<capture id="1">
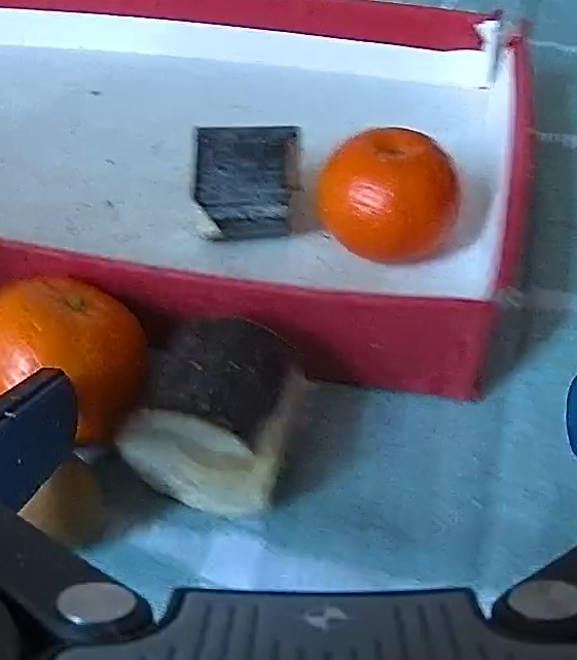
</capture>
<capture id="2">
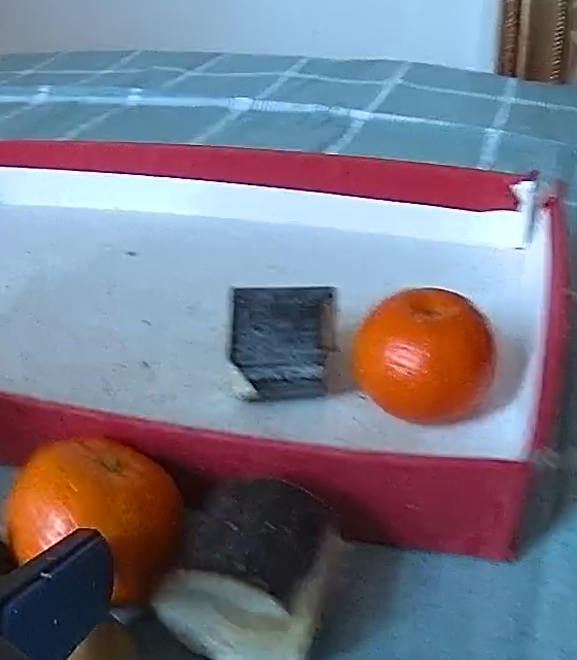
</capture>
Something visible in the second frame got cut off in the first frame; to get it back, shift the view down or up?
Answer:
up
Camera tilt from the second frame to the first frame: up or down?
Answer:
down
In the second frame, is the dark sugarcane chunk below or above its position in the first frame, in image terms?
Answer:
below
